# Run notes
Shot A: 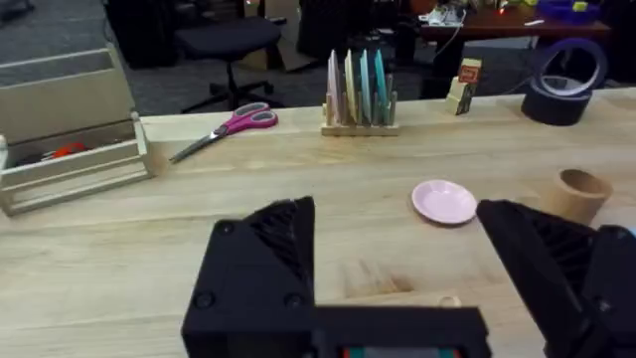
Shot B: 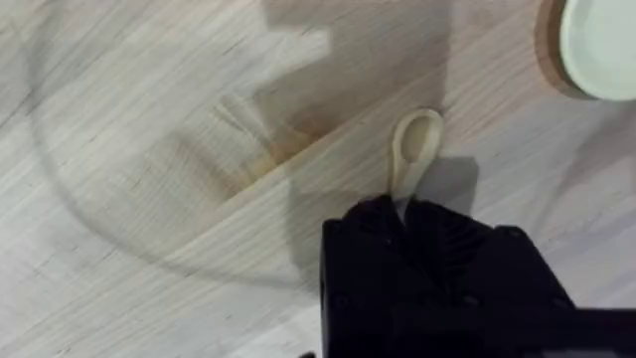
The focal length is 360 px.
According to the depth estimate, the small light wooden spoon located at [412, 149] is 19.3 cm from the camera.
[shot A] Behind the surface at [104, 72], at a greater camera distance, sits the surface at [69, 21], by 348.8 cm.
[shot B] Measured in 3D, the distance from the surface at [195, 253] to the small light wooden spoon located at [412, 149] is 13.8 cm.
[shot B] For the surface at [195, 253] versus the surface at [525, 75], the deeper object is the surface at [195, 253].
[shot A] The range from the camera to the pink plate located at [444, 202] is 46.8 cm.
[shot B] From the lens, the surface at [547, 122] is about 19.7 cm away.
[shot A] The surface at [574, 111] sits 59.6 cm from the camera.
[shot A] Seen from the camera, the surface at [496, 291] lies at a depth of 37.3 cm.
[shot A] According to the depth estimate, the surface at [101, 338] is 34.2 cm from the camera.
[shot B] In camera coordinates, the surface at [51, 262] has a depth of 21.0 cm.
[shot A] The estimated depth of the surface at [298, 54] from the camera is 292.5 cm.
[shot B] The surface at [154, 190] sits 19.6 cm from the camera.
